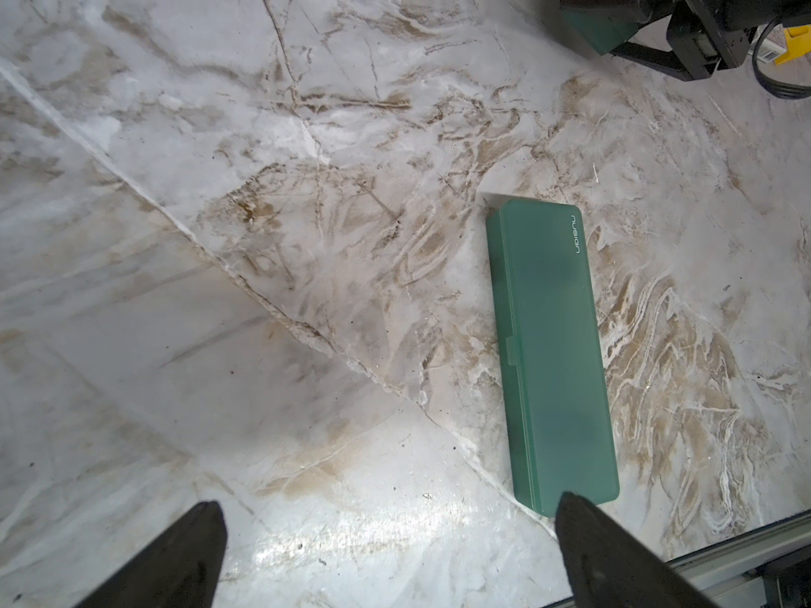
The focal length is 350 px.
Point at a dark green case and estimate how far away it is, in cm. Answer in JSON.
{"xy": [559, 429], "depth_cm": 22.1}
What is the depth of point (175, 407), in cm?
17.5
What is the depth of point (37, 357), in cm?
15.9
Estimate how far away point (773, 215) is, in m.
0.40
